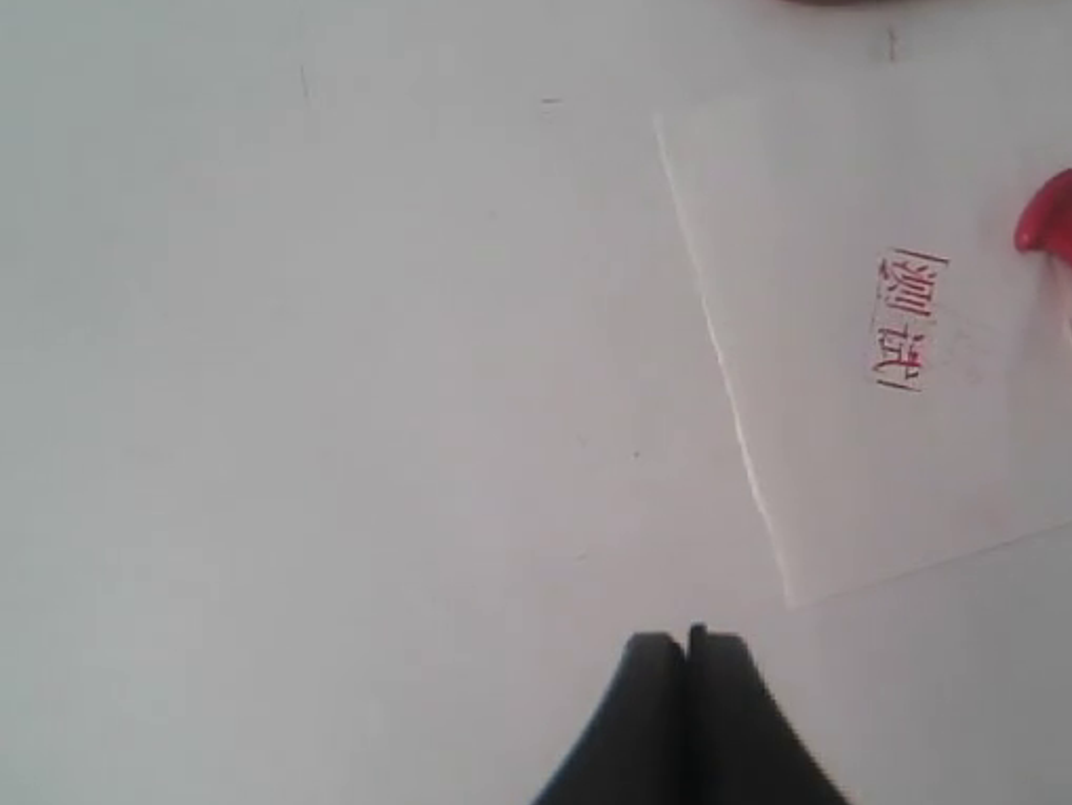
(1) camera to the paper at (x=915, y=411) distance pls
Use a full sentence.
Solution: The range from the camera to the paper at (x=915, y=411) is 29 cm.
(2) Is the red stamp at (x=910, y=275) more than 3 cm wide, edge to edge? True or false?
Solution: False
(3) How long do you think the red stamp at (x=910, y=275) is? Use a full sentence.
Solution: The real-world length of the red stamp at (x=910, y=275) comes to approximately 4 cm.
(4) I want to know how far the red stamp at (x=910, y=275) is from the camera. Use a full sentence.
Solution: The camera sees the red stamp at (x=910, y=275) at a depth of 29 cm.
